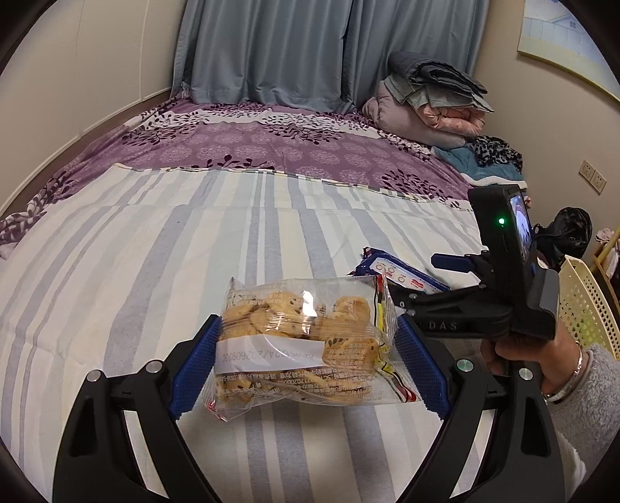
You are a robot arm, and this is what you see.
Find a striped bedspread. Give the pixel, then the depth in cm.

(155, 271), 21.4 cm

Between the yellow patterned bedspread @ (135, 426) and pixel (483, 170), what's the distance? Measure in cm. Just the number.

Yellow patterned bedspread not found

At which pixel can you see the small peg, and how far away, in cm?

No small peg visible

In this picture, how far from the camera is pixel (367, 111)? Measure in cm. Just the number.

120.2

Which lies at a shorter distance from the camera: pixel (489, 169) or the purple floral quilt @ (271, 147)?

purple floral quilt @ (271, 147)

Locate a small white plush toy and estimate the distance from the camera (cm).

Not in view

